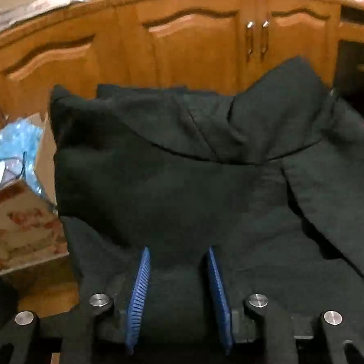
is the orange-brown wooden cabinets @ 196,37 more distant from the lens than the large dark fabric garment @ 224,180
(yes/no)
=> yes
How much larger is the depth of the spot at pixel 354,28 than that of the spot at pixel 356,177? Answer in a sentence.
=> Compared with the spot at pixel 356,177, the spot at pixel 354,28 is farther from the lens by 536 mm.
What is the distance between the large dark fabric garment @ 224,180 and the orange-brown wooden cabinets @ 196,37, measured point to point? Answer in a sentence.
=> From the large dark fabric garment @ 224,180 to the orange-brown wooden cabinets @ 196,37 it is 597 mm.
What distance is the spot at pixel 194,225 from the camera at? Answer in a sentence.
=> In camera coordinates, the spot at pixel 194,225 has a depth of 120 mm.
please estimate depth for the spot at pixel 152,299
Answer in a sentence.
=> Relative to the camera, the spot at pixel 152,299 sits at a depth of 92 mm.
